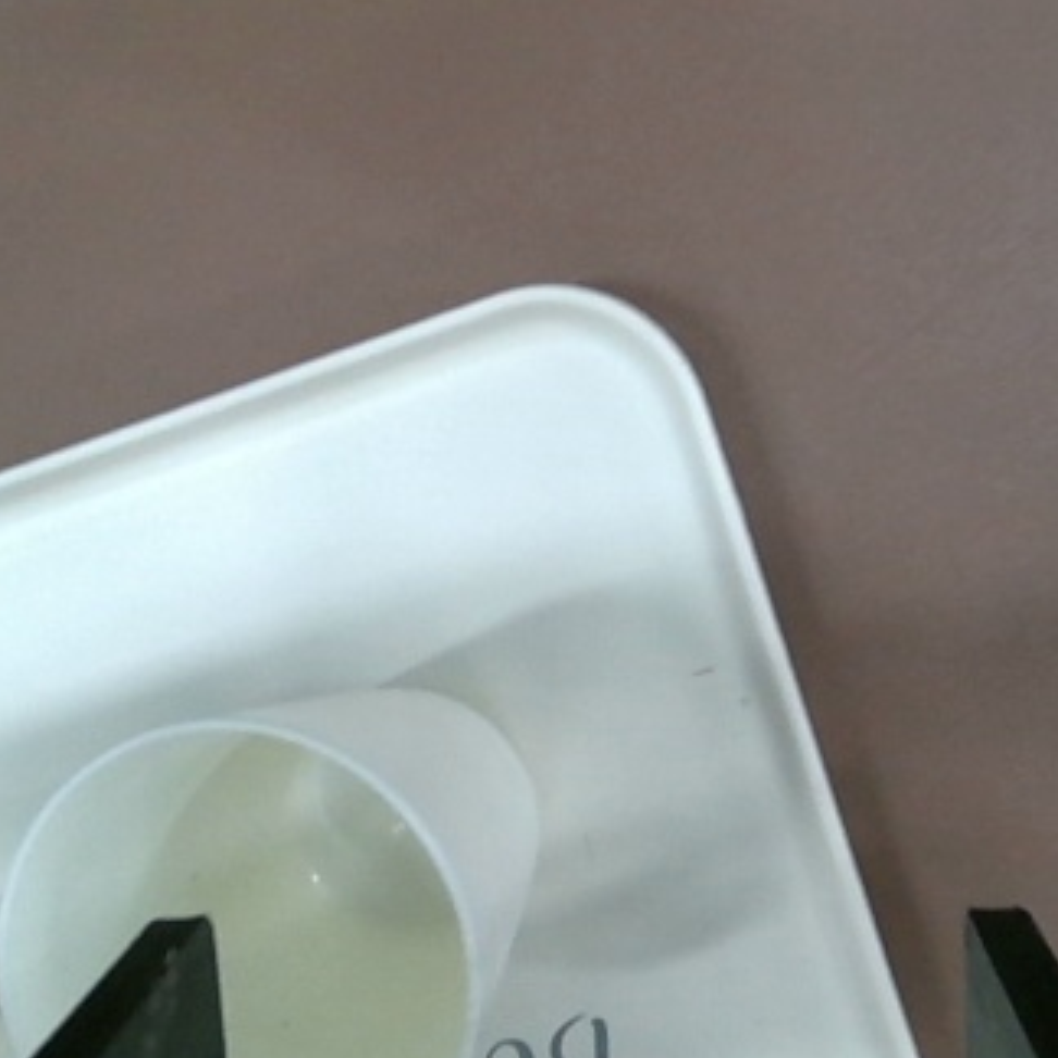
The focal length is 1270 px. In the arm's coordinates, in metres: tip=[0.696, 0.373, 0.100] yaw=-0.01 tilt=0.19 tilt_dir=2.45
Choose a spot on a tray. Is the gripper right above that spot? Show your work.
Tray: at (481, 507)
Going straight down, the gripper lands at: (689, 764)
Offset right in the picture ~ -0.043 m
Offset up in the picture ~ 0.054 m
Picture right, in the arm's axes = (cos(yaw), sin(yaw)) = (cos(-0.01), sin(-0.01)) = (1.000, -0.010)
Picture up, in the arm's axes = (-sin(yaw), cos(yaw)) = (0.010, 1.000)
Move = offset right * picture right + offset up * picture up = -0.043 * (1.000, -0.010) + 0.054 * (0.010, 1.000) = (-0.042, 0.054) m
Goal = tip + move = (0.696, 0.373) + (-0.042, 0.054) = (0.654, 0.427) m
Length of the move = sqrt((-0.042)**2 + 0.054**2) = 0.068 m
Lined up (within 0.02 m)? 0.068 >= 0.02, so no
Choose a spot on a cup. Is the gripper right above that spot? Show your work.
Cup: at (351, 834)
Going straight down, the gripper lands at: (689, 764)
Offset right in the picture ~ -0.072 m
Offset up in the picture ~ -0.015 m
Picture right, in the arm's axes = (cos(yaw), sin(yaw)) = (cos(-0.01), sin(-0.01)) = (1.000, -0.010)
Picture up, in the arm's axes = (-sin(yaw), cos(yaw)) = (0.010, 1.000)
Move = offset right * picture right + offset up * picture up = -0.072 * (1.000, -0.010) + (-0.015) * (0.010, 1.000) = (-0.072, -0.014) m
Goal = tip + move = (0.696, 0.373) + (-0.072, -0.014) = (0.624, 0.359) m
Length of the move = sqrt((-0.072)**2 + (-0.014)**2) = 0.073 m
Lined up (within 0.02 m)? 0.073 >= 0.02, so no
